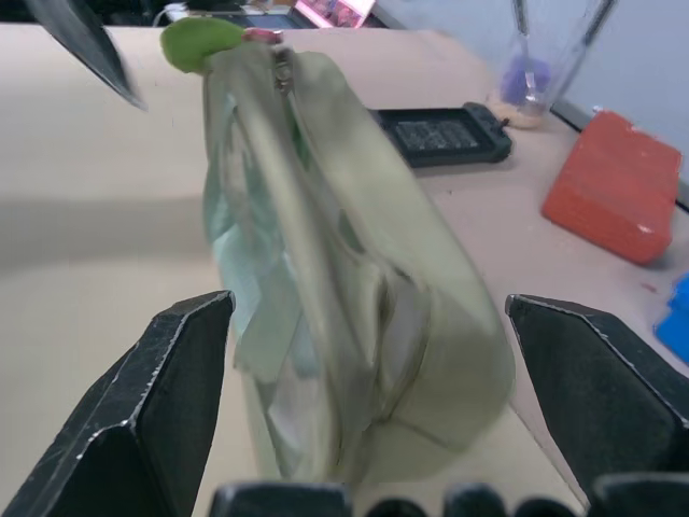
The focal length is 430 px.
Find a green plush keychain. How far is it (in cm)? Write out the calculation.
Position in the image: (199, 43)
Edge pixels: (168, 62), (223, 19)
Size in pixels = sqrt((223 - 168)**2 + (62 - 19)**2) = 70 px
Physical size ~ 4.3 cm
Distance = focal length * physical size / size in pixels = 430 * 4.3 / 70 = 26.4 cm
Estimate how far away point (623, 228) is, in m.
0.42
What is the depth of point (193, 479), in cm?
7.0
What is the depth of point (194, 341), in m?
0.07
